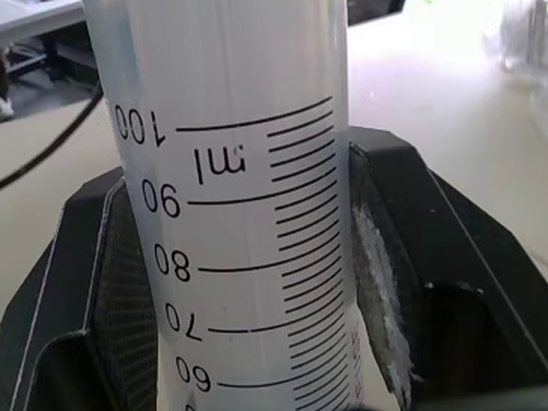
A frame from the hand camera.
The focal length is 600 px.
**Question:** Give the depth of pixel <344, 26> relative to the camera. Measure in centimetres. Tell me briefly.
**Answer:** In camera coordinates, pixel <344, 26> has a depth of 7.7 centimetres.

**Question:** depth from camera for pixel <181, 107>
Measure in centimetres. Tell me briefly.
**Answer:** The scene depth at pixel <181, 107> is 7.0 centimetres.

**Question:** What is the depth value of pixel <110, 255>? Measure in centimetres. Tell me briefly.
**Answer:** The z-distance from the camera to pixel <110, 255> is 6.9 centimetres.

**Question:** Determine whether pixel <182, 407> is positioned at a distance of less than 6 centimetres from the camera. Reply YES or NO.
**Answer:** NO.

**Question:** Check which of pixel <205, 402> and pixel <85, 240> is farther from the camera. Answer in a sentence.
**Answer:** Between pixel <205, 402> and pixel <85, 240>, the greater distance from the camera belongs to pixel <205, 402>.

